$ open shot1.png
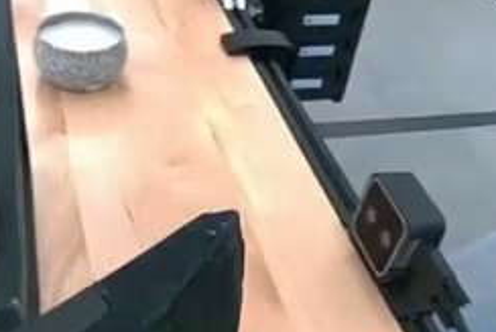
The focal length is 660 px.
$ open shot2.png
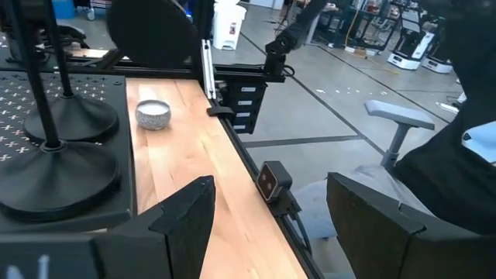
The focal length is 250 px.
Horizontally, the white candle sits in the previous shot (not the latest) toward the left.
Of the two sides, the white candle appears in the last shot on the left.
